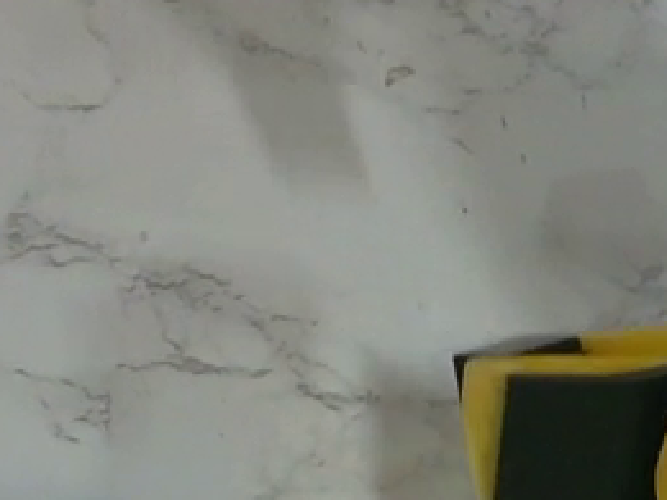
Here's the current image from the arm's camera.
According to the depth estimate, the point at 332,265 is 310 mm from the camera.
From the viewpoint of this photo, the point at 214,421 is 277 mm away.
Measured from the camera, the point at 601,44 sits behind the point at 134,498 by 152 mm.
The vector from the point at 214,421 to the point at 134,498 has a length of 31 mm.
